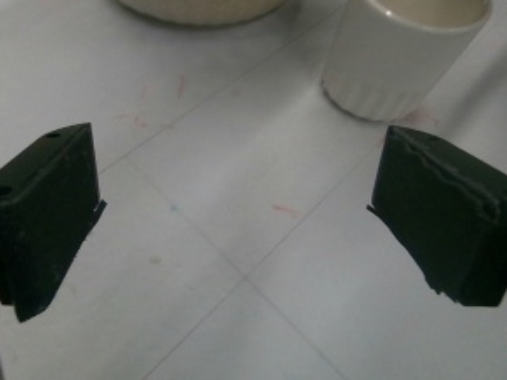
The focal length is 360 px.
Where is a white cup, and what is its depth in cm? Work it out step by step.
Position in the image: (410, 51)
Edges: (341, 22), (452, 62)
Span in pixels = sqrt((452 - 341)^2 + (62 - 22)^2) = 118 px
Physical span ≈ 5.6 cm
Depth = focal length * physical span / span in pixels = 360 * 5.6 / 118 = 17.1 cm
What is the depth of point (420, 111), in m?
0.22
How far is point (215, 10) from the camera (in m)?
0.23
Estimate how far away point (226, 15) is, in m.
0.23
